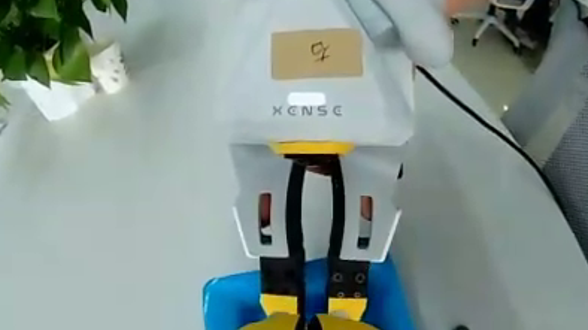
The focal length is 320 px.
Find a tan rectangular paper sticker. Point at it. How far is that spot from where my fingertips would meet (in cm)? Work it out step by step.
Where the fingertips would meet: pixel (314, 320), depth ≈ 11.6 cm
Tan rectangular paper sticker: pixel (305, 53), depth ≈ 8.2 cm
Ahead = object depth − fingertip depth = 8.2 − 11.6 = -3.4 cm
Right of the fingertips ≈ -0.4 cm
Down from the fingertips ≈ -9.2 cm
Total distance = √(ahead² + right² + down²) = √((-3.4)² + (-0.4)² + (-9.2)²) = 9.8 cm
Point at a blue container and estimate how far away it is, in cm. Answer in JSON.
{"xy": [232, 297], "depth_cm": 20.0}
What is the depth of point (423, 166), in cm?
29.6
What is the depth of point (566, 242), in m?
0.22
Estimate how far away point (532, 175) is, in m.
0.28
